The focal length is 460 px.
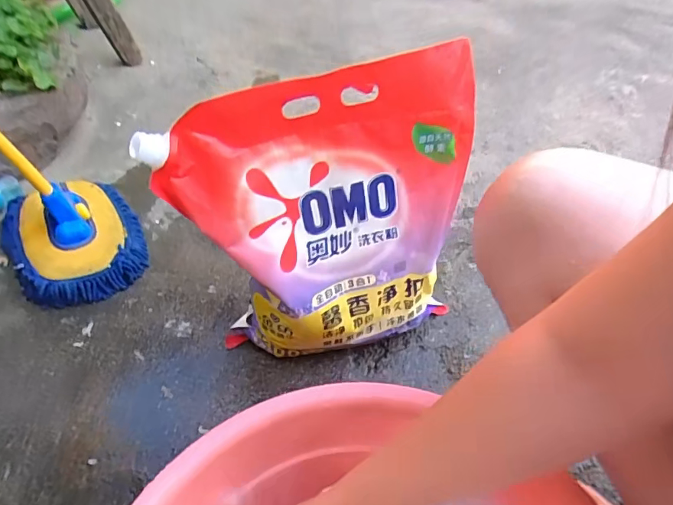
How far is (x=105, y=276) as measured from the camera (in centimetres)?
68.1

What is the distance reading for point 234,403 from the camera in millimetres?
603

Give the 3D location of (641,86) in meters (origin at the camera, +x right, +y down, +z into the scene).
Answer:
(0.818, -0.447, 1.244)

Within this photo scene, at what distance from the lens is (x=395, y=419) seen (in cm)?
48.3

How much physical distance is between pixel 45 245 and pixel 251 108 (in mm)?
469

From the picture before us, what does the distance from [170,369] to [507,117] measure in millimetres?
917

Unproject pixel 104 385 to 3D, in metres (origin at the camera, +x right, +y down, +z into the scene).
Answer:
(-0.301, 0.172, 0.601)

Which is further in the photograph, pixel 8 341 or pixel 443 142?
pixel 8 341

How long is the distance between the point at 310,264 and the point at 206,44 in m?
0.944

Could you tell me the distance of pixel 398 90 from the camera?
445 mm

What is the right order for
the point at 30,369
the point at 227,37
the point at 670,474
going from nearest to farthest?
1. the point at 670,474
2. the point at 30,369
3. the point at 227,37

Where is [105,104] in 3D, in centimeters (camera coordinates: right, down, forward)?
(-50.8, -32.6, 102.2)

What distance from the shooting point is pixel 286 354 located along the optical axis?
0.623m

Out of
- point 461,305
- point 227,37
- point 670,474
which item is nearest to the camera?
point 670,474

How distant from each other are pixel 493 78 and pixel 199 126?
1.007m

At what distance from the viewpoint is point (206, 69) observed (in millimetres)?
1168

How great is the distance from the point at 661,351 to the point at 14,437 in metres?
0.652

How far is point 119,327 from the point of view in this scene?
0.656 meters

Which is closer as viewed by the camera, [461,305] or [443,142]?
[443,142]

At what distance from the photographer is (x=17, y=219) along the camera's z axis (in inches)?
28.97

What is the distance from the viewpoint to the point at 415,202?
535 mm

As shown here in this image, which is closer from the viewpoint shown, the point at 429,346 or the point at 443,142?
the point at 443,142

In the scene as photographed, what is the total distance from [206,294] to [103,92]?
0.621 m
